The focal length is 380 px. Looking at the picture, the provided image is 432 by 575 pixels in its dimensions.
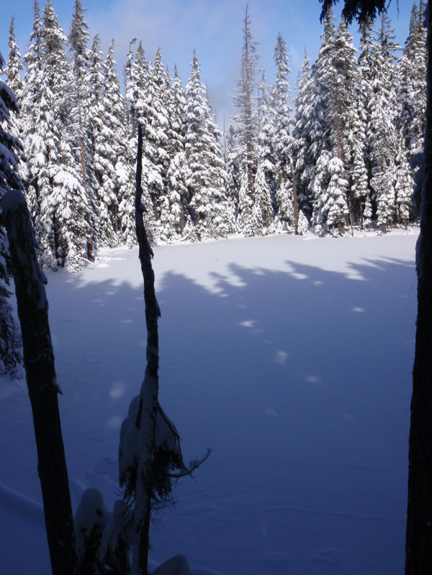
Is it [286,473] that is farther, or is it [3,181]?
[3,181]

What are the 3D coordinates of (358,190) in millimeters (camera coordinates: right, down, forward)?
(12195, -8263, 32812)

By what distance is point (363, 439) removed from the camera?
18.9ft

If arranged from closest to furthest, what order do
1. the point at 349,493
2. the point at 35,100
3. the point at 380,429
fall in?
the point at 349,493
the point at 380,429
the point at 35,100

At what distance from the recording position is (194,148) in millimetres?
36031

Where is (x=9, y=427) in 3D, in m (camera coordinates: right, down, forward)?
(-3.58, 2.43, 6.67)

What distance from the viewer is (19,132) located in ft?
79.2

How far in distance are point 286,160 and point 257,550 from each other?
124 feet

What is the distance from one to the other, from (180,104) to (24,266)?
39.0 metres

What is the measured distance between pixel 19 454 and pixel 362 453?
5.14 metres

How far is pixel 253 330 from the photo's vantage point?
36.4 feet

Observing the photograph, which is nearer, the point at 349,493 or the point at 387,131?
the point at 349,493

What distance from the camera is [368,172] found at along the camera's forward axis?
3466 cm

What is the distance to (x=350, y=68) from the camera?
30.8 meters

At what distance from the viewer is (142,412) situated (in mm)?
2584

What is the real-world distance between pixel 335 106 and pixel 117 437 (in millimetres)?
31246

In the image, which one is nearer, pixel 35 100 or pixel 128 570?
pixel 128 570

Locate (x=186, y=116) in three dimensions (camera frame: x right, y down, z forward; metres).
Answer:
(-2.78, -15.96, 35.75)

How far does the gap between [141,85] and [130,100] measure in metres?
1.92

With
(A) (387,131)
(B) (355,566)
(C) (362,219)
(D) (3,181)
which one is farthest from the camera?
(C) (362,219)

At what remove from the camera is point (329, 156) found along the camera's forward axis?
105 ft

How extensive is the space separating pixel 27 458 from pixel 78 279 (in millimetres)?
15441

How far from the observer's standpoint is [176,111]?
122ft
